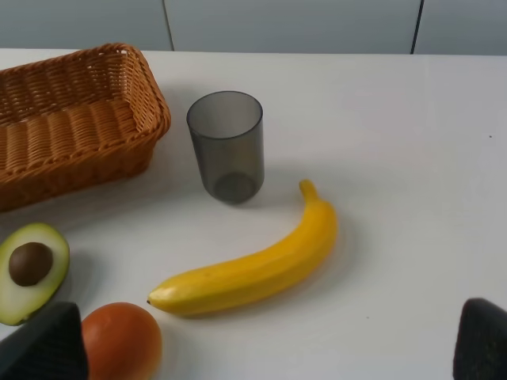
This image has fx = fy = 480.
### Straight-line distance, gripper fingertips to the avocado, in millimetres? Say it as you would aloud.
three hundred forty-two millimetres

